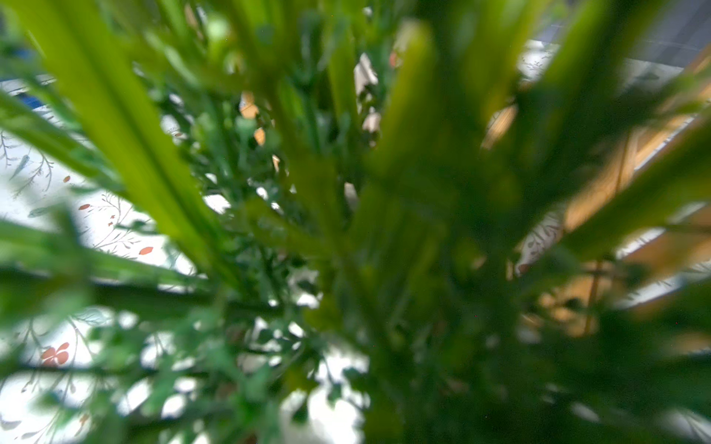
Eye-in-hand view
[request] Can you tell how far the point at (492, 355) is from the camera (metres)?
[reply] roughly 0.074 metres
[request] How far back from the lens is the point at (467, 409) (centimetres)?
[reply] roughly 7.7 centimetres
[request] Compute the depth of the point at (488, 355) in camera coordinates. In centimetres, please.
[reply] roughly 7.5 centimetres
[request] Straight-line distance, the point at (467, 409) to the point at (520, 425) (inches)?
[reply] roughly 0.6 inches
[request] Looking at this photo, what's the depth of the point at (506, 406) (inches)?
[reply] roughly 2.7 inches
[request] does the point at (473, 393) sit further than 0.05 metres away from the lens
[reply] yes
